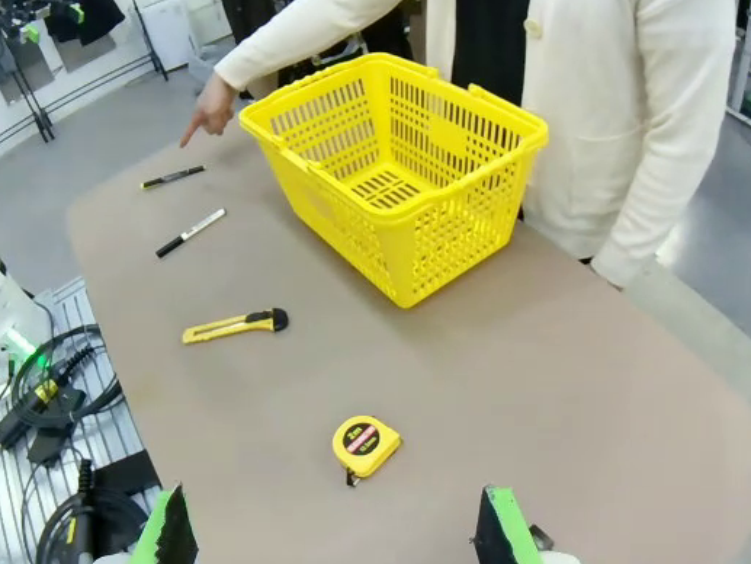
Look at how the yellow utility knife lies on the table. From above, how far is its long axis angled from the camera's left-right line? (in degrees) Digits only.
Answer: 5
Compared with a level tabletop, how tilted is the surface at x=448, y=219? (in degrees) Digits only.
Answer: 80
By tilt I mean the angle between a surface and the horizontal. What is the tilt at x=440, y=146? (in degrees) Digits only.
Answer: 83
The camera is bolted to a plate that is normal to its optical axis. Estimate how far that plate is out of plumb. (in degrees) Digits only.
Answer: 46
